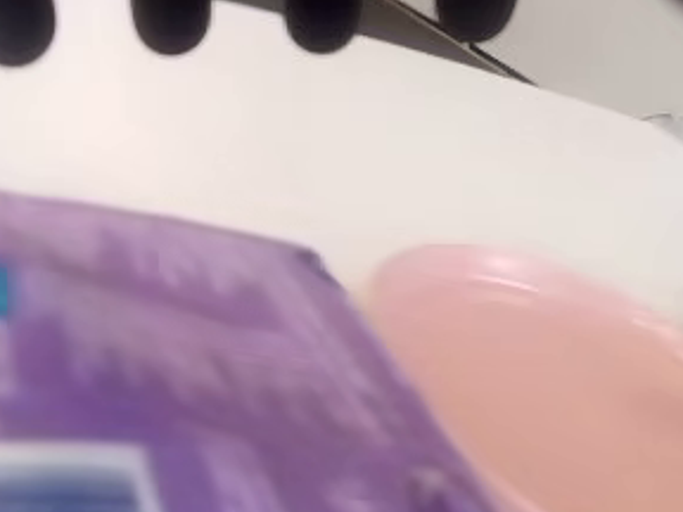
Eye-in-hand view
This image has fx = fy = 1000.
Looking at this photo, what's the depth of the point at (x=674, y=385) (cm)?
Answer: 36.5
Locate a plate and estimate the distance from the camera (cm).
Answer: (x=620, y=475), 30.4 centimeters
